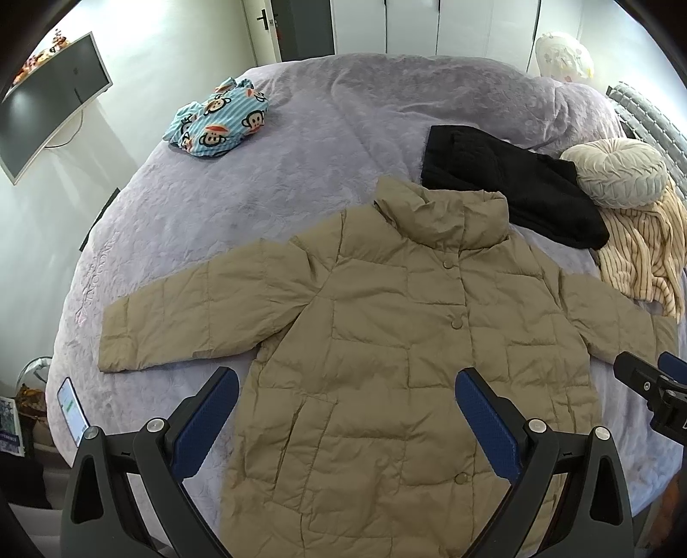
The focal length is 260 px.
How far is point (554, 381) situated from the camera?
301 mm

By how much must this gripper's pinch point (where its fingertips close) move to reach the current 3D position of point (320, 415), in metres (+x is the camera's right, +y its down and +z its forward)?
(-0.031, 0.112, 0.169)

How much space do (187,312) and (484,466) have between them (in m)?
0.486

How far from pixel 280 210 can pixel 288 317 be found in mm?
237

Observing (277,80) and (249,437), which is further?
(277,80)

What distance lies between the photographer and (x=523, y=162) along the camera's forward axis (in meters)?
0.489

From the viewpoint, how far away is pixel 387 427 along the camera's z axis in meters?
0.278

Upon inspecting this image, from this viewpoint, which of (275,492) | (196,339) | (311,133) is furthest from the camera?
(311,133)

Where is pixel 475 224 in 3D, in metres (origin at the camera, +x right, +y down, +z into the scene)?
(0.218, -0.119, 0.405)

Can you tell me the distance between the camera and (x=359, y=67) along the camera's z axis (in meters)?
0.686

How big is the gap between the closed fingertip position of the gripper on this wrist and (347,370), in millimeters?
213

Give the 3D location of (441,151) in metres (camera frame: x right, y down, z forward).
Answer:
(0.219, -0.331, 0.527)

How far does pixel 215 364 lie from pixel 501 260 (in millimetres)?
495

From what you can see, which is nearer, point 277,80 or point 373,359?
point 373,359

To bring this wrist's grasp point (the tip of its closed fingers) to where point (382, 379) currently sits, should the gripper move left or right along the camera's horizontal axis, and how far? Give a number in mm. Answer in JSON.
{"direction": "right", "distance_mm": 45}

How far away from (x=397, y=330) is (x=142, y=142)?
183.2cm

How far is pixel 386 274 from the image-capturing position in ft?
1.332

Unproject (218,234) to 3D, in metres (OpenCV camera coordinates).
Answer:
(-0.250, -0.116, 0.468)

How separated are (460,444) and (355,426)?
0.432 feet

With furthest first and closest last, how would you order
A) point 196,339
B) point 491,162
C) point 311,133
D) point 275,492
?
1. point 311,133
2. point 491,162
3. point 196,339
4. point 275,492

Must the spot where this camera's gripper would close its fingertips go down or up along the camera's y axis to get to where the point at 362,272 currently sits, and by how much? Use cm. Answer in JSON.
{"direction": "up", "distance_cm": 6.7}

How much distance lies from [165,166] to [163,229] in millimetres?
314

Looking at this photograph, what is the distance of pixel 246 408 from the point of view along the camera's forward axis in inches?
12.16

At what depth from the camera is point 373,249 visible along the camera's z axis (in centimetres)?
41.5

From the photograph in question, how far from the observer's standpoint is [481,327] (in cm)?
35.9

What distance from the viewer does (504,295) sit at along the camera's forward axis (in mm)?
386

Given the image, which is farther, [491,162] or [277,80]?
[277,80]
